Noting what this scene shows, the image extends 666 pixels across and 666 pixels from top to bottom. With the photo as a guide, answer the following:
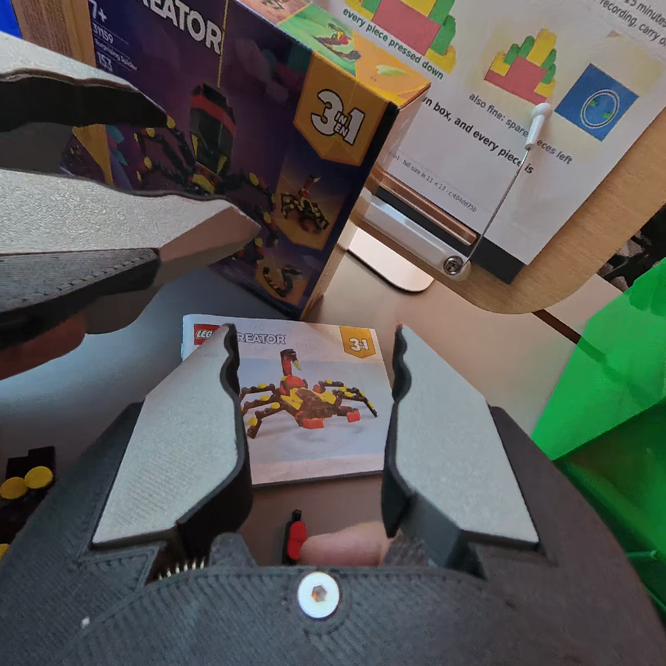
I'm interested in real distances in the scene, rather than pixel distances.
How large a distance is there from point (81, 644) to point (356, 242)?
304 mm

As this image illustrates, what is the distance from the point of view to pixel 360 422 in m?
0.21

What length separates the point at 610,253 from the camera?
22.2cm

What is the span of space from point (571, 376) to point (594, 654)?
0.30 meters

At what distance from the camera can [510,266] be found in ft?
0.75

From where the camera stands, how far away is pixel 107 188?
0.10 metres

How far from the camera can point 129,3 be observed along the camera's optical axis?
0.15 metres

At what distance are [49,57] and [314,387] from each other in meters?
0.18

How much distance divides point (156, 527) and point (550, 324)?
0.40 meters

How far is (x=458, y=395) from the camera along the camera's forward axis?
0.10 m

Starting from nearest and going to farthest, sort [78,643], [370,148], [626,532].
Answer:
1. [78,643]
2. [370,148]
3. [626,532]

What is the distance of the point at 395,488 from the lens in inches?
2.74

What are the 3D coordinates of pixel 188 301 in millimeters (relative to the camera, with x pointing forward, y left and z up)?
(217, 92, 19)

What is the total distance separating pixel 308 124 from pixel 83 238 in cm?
10.6

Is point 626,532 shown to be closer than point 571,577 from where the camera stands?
No

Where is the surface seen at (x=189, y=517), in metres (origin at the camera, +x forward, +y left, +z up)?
(0.060, 0.027, -0.034)

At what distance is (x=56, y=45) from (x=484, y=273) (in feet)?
0.88

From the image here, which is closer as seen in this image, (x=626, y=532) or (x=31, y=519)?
(x=31, y=519)

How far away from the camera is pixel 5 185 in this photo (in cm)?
7.7

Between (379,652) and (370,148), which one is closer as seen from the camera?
(379,652)

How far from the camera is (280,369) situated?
0.688 feet

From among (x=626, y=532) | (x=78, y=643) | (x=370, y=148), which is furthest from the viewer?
(x=626, y=532)

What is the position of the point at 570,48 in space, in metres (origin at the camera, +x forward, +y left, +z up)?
(0.198, -0.123, 0.146)
